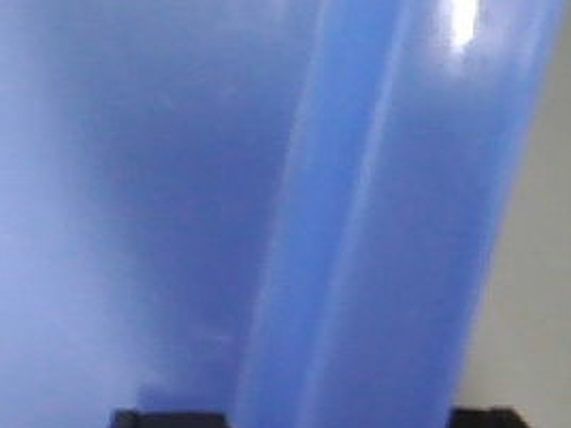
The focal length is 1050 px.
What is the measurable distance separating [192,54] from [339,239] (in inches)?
1.58

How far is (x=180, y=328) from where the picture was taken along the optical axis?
13.9 centimetres

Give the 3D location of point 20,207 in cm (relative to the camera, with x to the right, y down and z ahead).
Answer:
(-3.4, -0.1, 13.8)

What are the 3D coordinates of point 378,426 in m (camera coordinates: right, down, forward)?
(0.008, 0.019, 0.095)

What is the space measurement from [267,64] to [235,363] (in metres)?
0.04

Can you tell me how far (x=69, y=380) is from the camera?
0.464 ft

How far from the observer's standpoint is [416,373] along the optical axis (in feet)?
0.32

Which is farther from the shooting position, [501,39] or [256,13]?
[256,13]

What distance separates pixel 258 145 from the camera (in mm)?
133

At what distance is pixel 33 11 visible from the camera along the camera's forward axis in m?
0.13

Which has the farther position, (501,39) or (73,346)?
(73,346)

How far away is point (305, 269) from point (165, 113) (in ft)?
0.10

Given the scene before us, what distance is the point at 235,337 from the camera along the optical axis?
0.14 metres

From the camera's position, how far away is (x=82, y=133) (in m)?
0.14

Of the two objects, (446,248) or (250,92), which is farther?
(250,92)

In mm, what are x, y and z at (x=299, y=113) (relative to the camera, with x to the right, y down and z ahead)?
(2, -12, 130)

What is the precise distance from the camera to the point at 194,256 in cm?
13.7

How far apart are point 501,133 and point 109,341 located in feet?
0.21

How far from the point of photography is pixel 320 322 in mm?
101

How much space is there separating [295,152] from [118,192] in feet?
0.08
